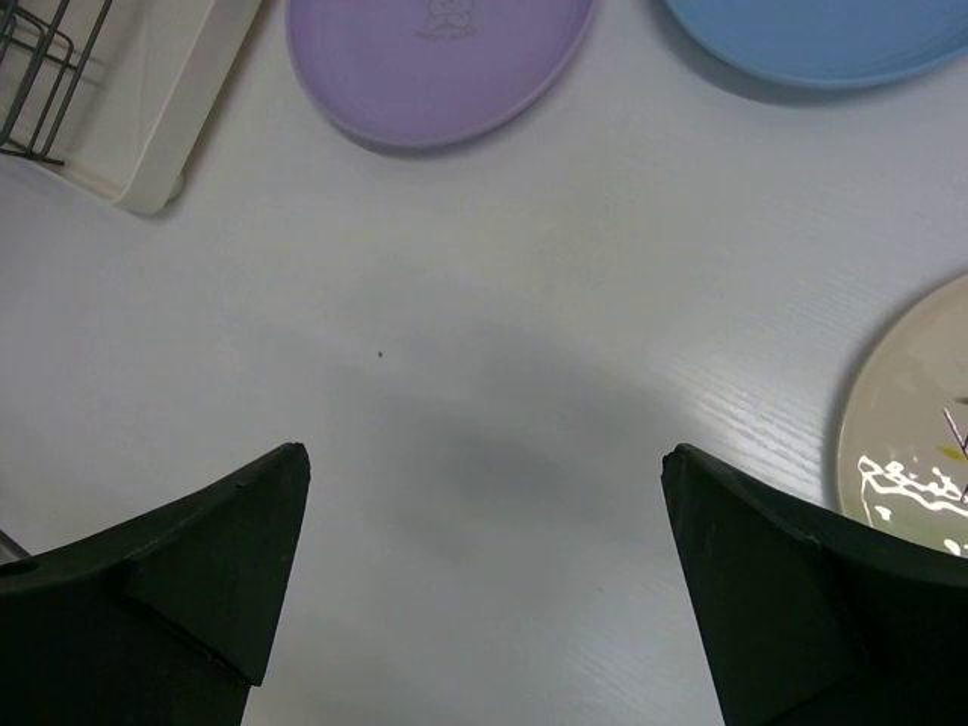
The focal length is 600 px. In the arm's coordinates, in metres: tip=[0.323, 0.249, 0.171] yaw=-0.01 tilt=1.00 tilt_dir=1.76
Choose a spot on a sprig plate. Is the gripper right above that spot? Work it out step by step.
Sprig plate: pixel (915, 425)
Going straight down, the gripper lands at: (585, 446)
Offset right in the picture ≈ 0.157 m
Offset up in the picture ≈ 0.010 m
Picture right, in the arm's axes = (cos(yaw), sin(yaw)) = (cos(-0.01), sin(-0.01)) = (1.000, -0.010)
Picture up, in the arm's axes = (-sin(yaw), cos(yaw)) = (0.010, 1.000)
Move = offset right × picture right + offset up × picture up = 0.157 × (1.000, -0.010) + 0.010 × (0.010, 1.000) = (0.157, 0.008) m
New position = tip + move = (0.323, 0.249) + (0.157, 0.008) = (0.480, 0.257) m
Length of the move = √(0.157² + 0.008²) = 0.157 m
Lined up (within 0.02 m)? 0.157 ≥ 0.02, so no
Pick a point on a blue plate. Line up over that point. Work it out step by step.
Blue plate: pixel (817, 37)
Going straight down, the gripper lands at: (585, 446)
Offset right in the picture ≈ 0.126 m
Offset up in the picture ≈ 0.209 m
Picture right, in the arm's axes = (cos(yaw), sin(yaw)) = (cos(-0.01), sin(-0.01)) = (1.000, -0.010)
Picture up, in the arm's axes = (-sin(yaw), cos(yaw)) = (0.010, 1.000)
Move = offset right × picture right + offset up × picture up = 0.126 × (1.000, -0.010) + 0.209 × (0.010, 1.000) = (0.128, 0.208) m
New position = tip + move = (0.323, 0.249) + (0.128, 0.208) = (0.451, 0.457) m
Length of the move = √(0.128² + 0.208²) = 0.244 m
Lined up to begin with (within 0.02 m)? 0.244 ≥ 0.02, so no
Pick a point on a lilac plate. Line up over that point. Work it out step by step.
Lilac plate: pixel (440, 46)
Going straight down, the gripper lands at: (585, 446)
Offset right in the picture ≈ -0.081 m
Offset up in the picture ≈ 0.245 m
Picture right, in the arm's axes = (cos(yaw), sin(yaw)) = (cos(-0.01), sin(-0.01)) = (1.000, -0.010)
Picture up, in the arm's axes = (-sin(yaw), cos(yaw)) = (0.010, 1.000)
Move = offset right × picture right + offset up × picture up = -0.081 × (1.000, -0.010) + 0.245 × (0.010, 1.000) = (-0.079, 0.246) m
New position = tip + move = (0.323, 0.249) + (-0.079, 0.246) = (0.244, 0.495) m
Length of the move = √((-0.079)² + 0.246²) = 0.258 m
Lined up to begin with (within 0.02 m)? 0.258 ≥ 0.02, so no
